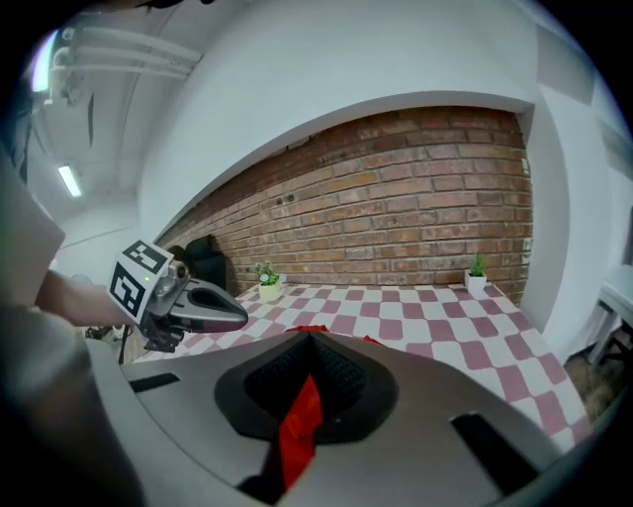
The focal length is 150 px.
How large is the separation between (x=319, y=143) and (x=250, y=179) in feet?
1.412

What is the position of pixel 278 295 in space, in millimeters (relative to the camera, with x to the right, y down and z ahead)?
(-157, 170, 677)

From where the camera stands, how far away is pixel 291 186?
0.654m

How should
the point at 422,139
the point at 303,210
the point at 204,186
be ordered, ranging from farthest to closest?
the point at 204,186 → the point at 303,210 → the point at 422,139

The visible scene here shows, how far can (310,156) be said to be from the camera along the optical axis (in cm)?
57.3

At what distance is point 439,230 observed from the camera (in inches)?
17.52

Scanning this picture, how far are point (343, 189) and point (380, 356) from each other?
60.2 centimetres

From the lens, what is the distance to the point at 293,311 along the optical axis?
55.2cm

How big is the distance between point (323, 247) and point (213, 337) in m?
0.578

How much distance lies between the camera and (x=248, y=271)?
96.5 cm

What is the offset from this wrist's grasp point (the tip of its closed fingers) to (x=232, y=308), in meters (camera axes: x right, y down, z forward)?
(-0.112, 0.021, 0.097)

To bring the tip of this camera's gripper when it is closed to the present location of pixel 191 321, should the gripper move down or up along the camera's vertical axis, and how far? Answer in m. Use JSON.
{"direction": "down", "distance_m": 0.026}

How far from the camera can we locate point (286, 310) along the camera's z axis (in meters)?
0.569

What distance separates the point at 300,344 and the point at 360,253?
21.93 inches

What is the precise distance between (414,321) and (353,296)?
249 mm

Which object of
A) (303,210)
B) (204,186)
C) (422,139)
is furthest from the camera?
(204,186)

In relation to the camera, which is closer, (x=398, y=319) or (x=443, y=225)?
(x=398, y=319)

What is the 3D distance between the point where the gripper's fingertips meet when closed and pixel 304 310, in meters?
0.462

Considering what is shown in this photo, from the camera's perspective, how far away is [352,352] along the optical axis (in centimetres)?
7.9

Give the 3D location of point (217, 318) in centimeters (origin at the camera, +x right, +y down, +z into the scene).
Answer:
(-12.4, 7.7, 16.8)

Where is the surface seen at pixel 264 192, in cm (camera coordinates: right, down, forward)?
(-25.0, -34.9, 72.7)

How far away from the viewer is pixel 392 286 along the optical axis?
22.50 inches

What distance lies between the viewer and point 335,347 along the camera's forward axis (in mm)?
89

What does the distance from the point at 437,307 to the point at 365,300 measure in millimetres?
249

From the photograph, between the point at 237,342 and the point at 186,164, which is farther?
the point at 186,164

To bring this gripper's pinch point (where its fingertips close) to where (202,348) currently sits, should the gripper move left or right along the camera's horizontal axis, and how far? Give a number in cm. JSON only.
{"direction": "left", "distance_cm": 36.4}

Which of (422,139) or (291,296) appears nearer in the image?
(422,139)
